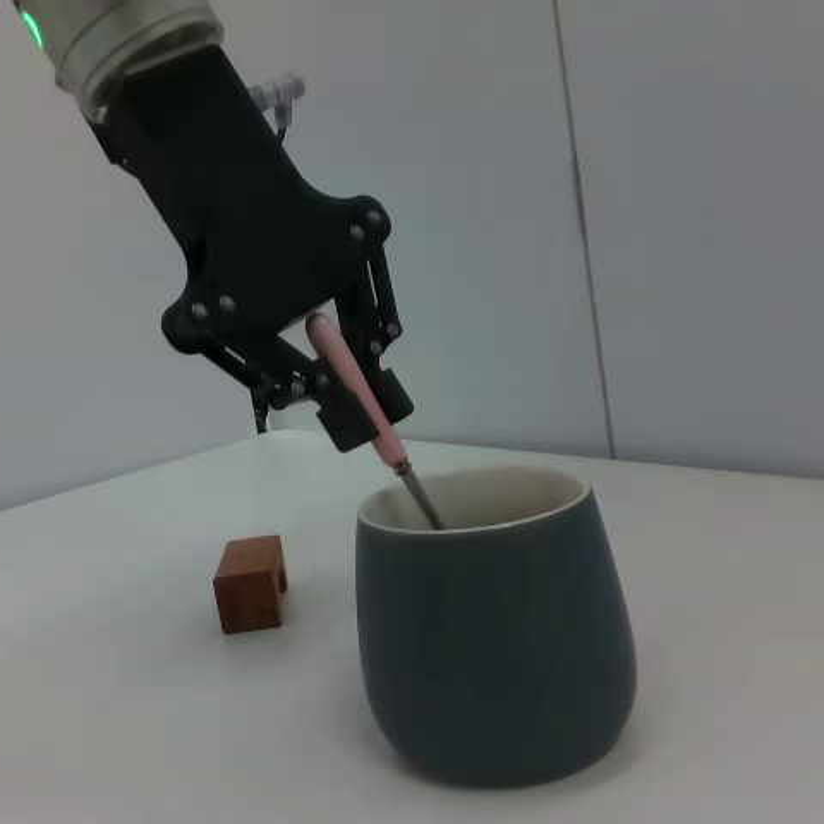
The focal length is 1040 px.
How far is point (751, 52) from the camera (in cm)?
57.1
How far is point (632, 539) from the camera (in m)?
0.577
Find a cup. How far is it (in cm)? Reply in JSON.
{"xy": [498, 639], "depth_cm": 34.1}
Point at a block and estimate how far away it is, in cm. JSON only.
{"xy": [249, 579], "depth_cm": 54.0}
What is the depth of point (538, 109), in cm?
69.8
